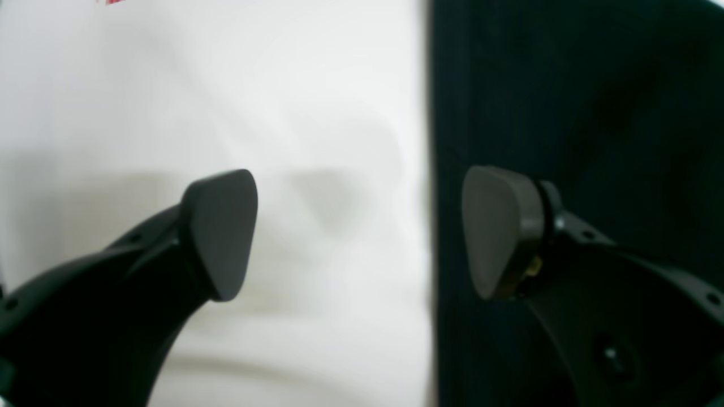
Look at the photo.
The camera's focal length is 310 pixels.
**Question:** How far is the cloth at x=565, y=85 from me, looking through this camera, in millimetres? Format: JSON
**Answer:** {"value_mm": 171}

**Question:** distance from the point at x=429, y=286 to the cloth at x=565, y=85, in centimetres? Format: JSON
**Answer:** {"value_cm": 13.8}

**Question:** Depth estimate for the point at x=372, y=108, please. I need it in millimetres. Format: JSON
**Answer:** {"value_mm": 182}

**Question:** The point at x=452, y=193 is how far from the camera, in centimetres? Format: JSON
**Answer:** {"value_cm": 17.7}

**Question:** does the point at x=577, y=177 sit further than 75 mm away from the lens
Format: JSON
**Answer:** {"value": true}

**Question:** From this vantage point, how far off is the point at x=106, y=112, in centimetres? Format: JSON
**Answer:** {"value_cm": 21.5}

